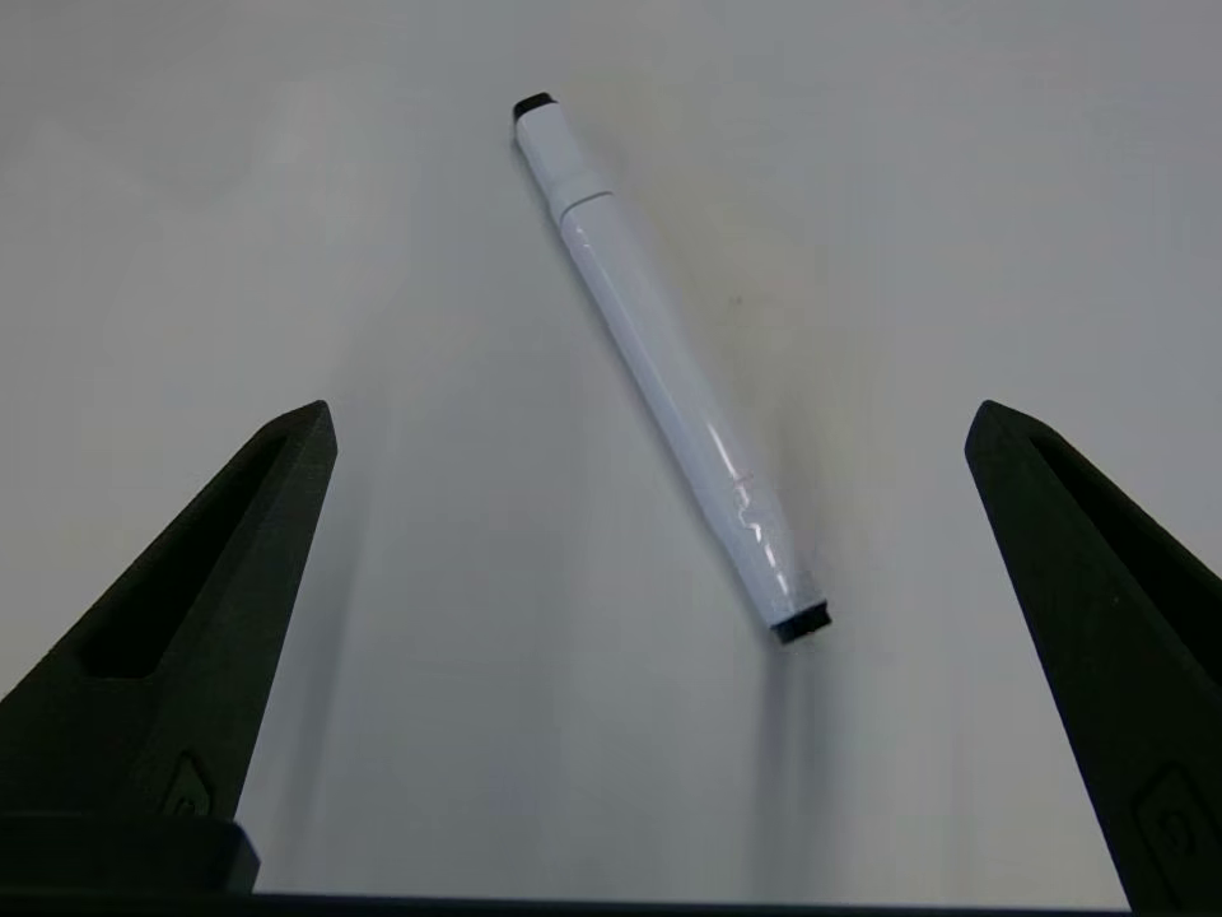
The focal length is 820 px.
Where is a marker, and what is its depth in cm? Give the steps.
Pixel: (666, 363)
Edges: (524, 99), (807, 634)
Size in the image = √((807 - 524)² + (634 - 99)²) = 605 px
Real size ≈ 16.0 cm
Depth = focal length · real size / size in the image = 820 · 16.0 / 605 = 21.7 cm
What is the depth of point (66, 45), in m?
0.242
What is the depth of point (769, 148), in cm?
24.5
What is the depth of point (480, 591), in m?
0.199
